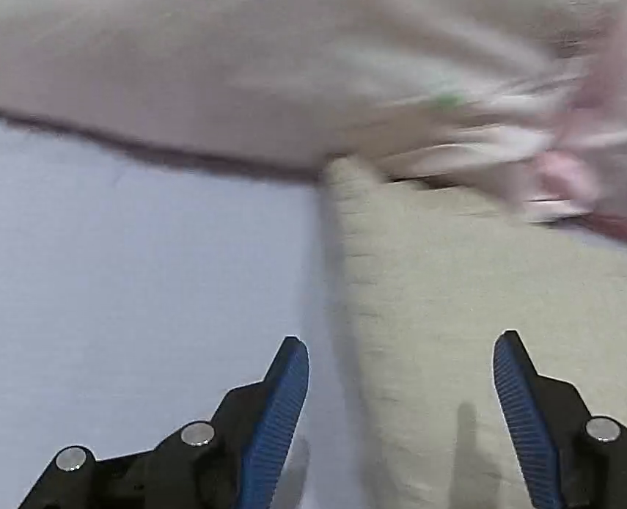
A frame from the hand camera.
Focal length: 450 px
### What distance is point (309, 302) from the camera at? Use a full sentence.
From the viewpoint of this photo, point (309, 302) is 9.1in away.

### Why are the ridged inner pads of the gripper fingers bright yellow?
They're blue, not yellow.

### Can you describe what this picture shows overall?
A two-fingered gripper reaches in over some fabrics laid on a flat surface. A pale bluish-lilac cloth is on the left, a cream cloth with a stitched-looking edge is on the right, and a bulky pale pinkish fabric item lies across the top.

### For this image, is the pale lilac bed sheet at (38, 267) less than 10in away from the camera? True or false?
True.

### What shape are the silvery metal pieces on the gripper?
Round, like small discs.

